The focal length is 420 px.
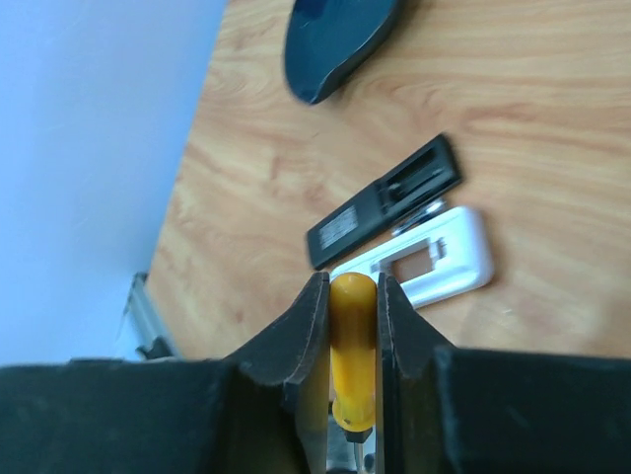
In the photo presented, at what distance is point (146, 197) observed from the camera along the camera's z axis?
2.524 feet

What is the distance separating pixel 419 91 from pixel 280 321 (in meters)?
0.261

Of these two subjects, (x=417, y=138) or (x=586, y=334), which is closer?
(x=586, y=334)

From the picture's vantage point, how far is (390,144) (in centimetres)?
32.6

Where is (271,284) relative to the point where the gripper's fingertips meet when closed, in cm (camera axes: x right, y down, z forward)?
(-5.0, 3.1, 28.2)

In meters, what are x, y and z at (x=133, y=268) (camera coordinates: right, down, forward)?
(-0.329, 0.056, 0.798)

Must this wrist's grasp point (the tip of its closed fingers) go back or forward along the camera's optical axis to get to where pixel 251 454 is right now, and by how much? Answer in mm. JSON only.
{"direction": "back", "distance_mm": 100}

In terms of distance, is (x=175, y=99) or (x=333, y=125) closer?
(x=333, y=125)

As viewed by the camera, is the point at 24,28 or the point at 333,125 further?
the point at 24,28

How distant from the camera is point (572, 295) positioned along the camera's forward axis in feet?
0.658

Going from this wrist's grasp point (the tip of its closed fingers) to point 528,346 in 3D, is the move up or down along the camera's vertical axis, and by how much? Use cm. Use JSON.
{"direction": "down", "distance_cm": 4.0}

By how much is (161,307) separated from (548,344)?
1.958ft

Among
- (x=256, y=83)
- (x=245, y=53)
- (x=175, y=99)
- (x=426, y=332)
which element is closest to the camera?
(x=426, y=332)

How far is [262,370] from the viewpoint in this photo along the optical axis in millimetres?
72

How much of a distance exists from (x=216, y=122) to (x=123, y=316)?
42.3 cm

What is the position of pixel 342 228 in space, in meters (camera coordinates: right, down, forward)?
(0.022, -0.007, 0.330)

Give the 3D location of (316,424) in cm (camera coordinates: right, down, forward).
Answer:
(0.0, 3.7, 8.4)

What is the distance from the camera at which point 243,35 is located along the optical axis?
0.607 meters

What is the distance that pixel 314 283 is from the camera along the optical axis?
5.12 inches

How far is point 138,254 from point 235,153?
0.350 m

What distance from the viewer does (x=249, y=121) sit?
1.766 feet

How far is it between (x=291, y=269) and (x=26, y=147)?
1.669 ft

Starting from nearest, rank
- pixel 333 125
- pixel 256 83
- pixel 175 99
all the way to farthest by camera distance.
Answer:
pixel 333 125
pixel 256 83
pixel 175 99

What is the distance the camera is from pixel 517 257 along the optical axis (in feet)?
0.745

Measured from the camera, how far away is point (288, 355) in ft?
0.263

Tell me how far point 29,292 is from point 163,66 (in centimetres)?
43.0

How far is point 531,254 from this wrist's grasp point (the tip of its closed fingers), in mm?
132
